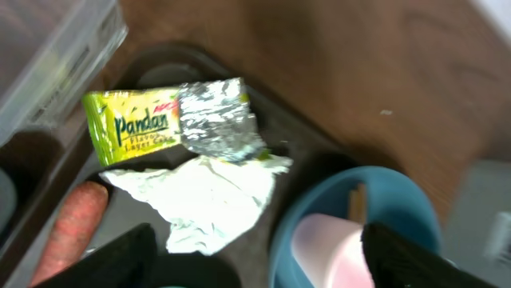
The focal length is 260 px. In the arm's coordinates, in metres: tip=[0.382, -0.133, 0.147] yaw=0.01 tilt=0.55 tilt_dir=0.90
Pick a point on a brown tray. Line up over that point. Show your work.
Brown tray: pixel (172, 64)
Spot straight below the gripper: (198, 176)
Gap right in the picture ≈ -0.021 m
Gap up in the picture ≈ 0.098 m
Picture right, in the arm's axes = (cos(yaw), sin(yaw)) = (cos(0.01), sin(0.01)) = (1.000, 0.010)
Picture up, in the arm's axes = (-sin(yaw), cos(yaw)) = (-0.010, 1.000)
Move = gap right × picture right + gap up × picture up = -0.021 × (1.000, 0.010) + 0.098 × (-0.010, 1.000) = (-0.022, 0.098) m
New position = tip + move = (0.382, -0.133) + (-0.022, 0.098) = (0.360, -0.035) m
Length of the move = √((-0.022)² + 0.098²) = 0.100 m
Lined up before the move (within 0.02 m)? 0.100 ≥ 0.02, so no
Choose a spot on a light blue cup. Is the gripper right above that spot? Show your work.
Light blue cup: pixel (400, 207)
Spot straight below the gripper: (198, 176)
Gap right in the picture ≈ 0.223 m
Gap up in the picture ≈ -0.044 m
Picture right, in the arm's axes = (cos(yaw), sin(yaw)) = (cos(0.01), sin(0.01)) = (1.000, 0.010)
Picture up, in the arm's axes = (-sin(yaw), cos(yaw)) = (-0.010, 1.000)
Move = gap right × picture right + gap up × picture up = 0.223 × (1.000, 0.010) + (-0.044) × (-0.010, 1.000) = (0.223, -0.042) m
New position = tip + move = (0.382, -0.133) + (0.223, -0.042) = (0.605, -0.175) m
Length of the move = √(0.223² + (-0.042)²) = 0.227 m
Lined up (within 0.02 m)? 0.227 ≥ 0.02, so no
